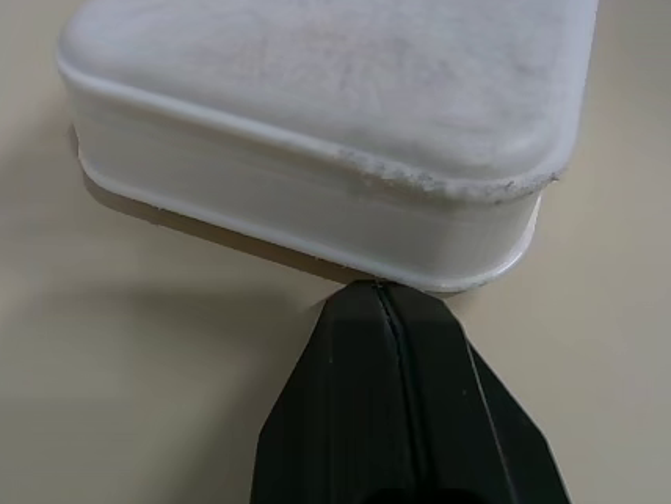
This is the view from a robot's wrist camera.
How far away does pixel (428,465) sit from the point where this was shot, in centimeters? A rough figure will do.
The range from the camera to pixel (428,465) is 6 centimeters.
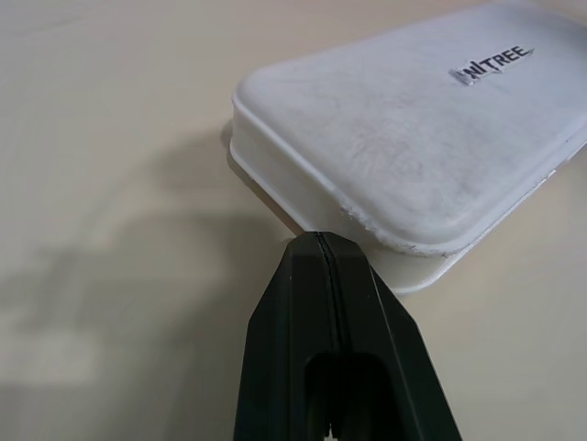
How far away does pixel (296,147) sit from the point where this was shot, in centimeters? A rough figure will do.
The range from the camera to pixel (296,147) is 10 centimeters.
